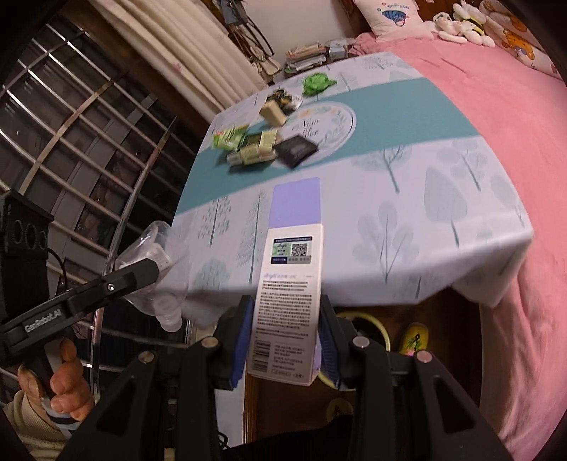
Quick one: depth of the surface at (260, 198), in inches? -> 13.9 inches
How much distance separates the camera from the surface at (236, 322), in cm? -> 8.9 centimetres
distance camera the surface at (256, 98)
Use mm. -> 573 millimetres
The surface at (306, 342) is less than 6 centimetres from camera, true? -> nope
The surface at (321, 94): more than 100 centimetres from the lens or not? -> nope
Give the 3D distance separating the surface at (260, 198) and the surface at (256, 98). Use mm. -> 447 millimetres
